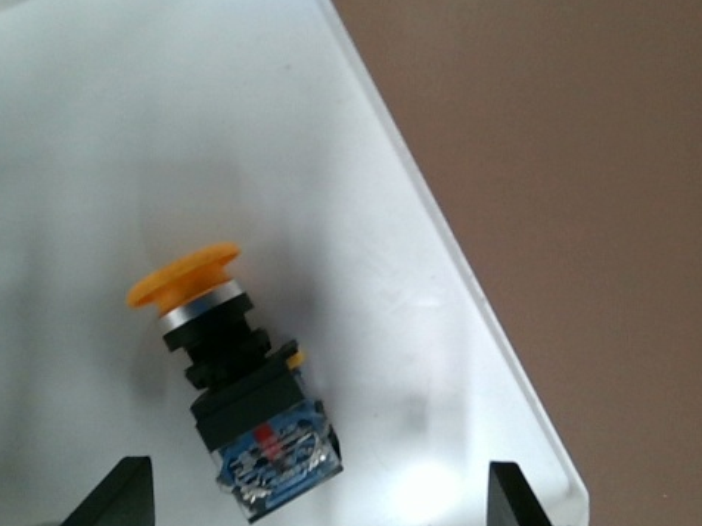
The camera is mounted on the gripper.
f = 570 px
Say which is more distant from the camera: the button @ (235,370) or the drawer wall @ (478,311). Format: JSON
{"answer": "drawer wall"}
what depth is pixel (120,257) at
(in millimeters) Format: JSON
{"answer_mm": 203}
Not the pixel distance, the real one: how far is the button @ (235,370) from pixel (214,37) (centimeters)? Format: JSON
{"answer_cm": 12.2}
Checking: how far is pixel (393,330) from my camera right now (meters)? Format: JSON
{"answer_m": 0.204}
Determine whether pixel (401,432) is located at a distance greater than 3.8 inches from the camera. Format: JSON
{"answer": true}
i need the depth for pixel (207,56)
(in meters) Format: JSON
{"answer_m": 0.211}
